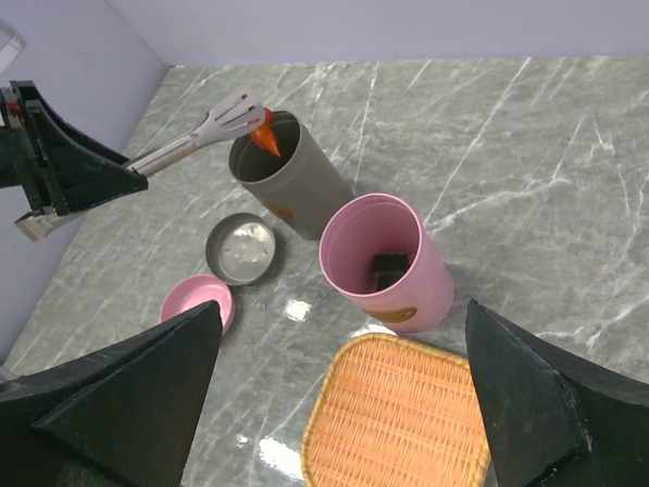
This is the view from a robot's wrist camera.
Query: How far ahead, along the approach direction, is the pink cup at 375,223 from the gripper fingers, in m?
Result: Estimated 0.248 m.
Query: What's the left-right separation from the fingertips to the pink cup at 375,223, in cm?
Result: Looks like 2.4 cm to the right.
